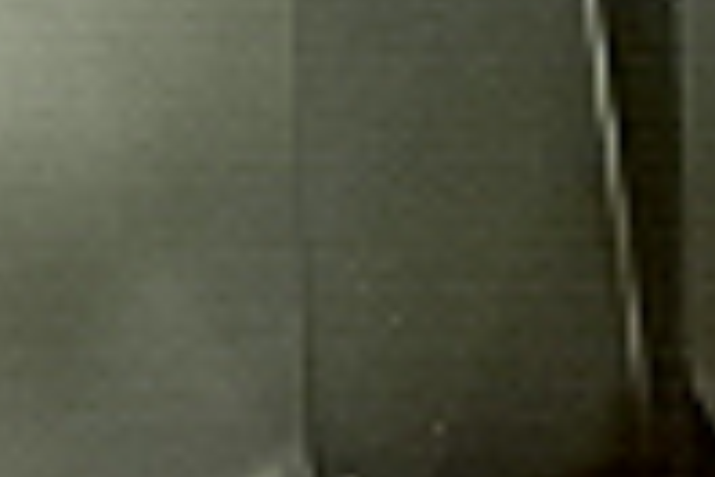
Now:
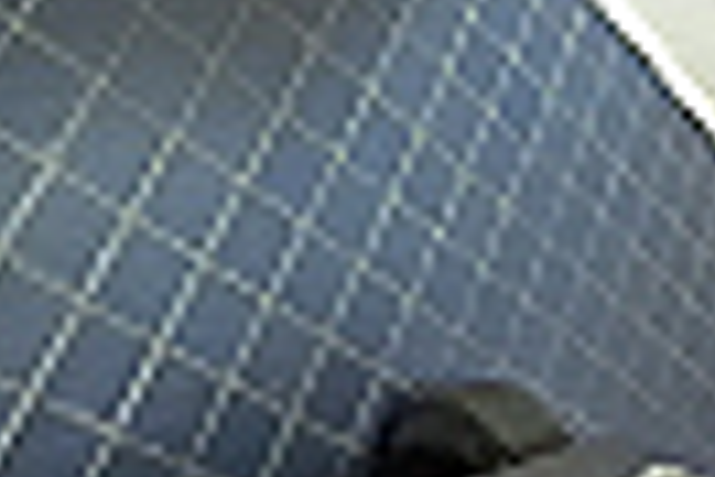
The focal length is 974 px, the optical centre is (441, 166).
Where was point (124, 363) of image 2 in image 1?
out of view
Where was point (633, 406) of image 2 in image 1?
out of view
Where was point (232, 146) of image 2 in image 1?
out of view
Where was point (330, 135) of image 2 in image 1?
out of view
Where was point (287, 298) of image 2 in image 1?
out of view
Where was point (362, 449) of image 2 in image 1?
hidden
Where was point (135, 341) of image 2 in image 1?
out of view
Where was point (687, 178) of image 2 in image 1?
out of view
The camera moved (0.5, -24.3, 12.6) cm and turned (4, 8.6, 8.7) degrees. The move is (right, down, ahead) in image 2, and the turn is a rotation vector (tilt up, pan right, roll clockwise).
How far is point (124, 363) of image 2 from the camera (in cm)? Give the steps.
In image 1: out of view, so can't triangulate
Depth: about 52.9 cm
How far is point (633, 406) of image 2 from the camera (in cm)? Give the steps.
In image 1: out of view, so can't triangulate
Depth: about 84.6 cm
